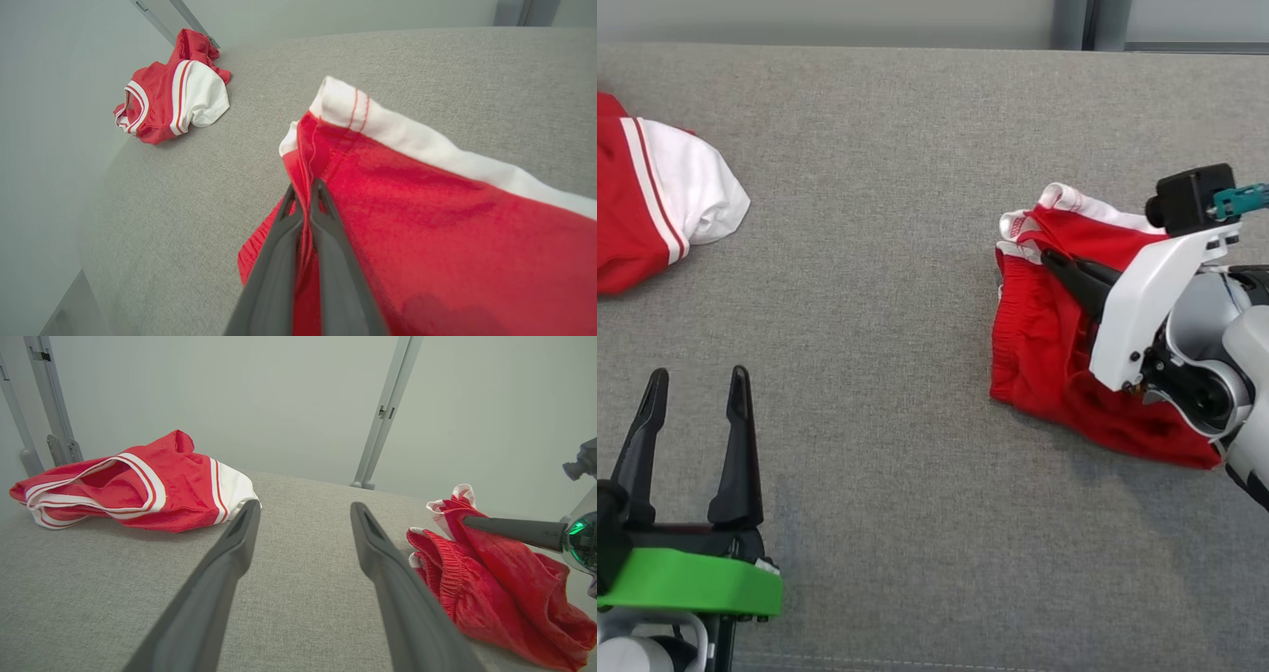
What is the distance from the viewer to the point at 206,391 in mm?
650

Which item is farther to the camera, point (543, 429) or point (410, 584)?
point (543, 429)

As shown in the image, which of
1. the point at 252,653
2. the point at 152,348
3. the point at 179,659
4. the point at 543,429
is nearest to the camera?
the point at 179,659

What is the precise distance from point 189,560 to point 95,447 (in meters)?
0.78

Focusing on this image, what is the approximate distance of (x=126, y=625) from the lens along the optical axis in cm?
18.0

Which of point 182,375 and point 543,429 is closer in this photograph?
point 182,375

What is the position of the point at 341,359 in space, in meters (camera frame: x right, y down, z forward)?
(0.115, -0.370, 0.608)

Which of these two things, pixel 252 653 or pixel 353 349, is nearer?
pixel 252 653

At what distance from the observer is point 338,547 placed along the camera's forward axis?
0.29 metres

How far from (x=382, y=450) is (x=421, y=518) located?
41.2 cm

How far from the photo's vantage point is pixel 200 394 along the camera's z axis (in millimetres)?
654

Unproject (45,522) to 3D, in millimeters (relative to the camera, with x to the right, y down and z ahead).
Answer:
(-286, 31, 243)

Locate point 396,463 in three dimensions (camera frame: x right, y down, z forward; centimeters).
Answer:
(33.6, -11.2, 77.7)

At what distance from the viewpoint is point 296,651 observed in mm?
185

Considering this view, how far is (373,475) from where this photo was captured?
79.9 cm

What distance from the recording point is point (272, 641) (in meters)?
0.19

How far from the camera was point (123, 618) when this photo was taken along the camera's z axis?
0.18m

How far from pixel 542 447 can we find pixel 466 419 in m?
0.33

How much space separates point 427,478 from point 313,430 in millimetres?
451

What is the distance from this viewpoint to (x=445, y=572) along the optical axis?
215 millimetres

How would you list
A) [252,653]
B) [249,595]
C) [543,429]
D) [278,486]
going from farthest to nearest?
[543,429], [278,486], [249,595], [252,653]

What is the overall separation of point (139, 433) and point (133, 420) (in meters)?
0.04

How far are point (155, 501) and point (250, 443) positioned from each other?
1.691 ft
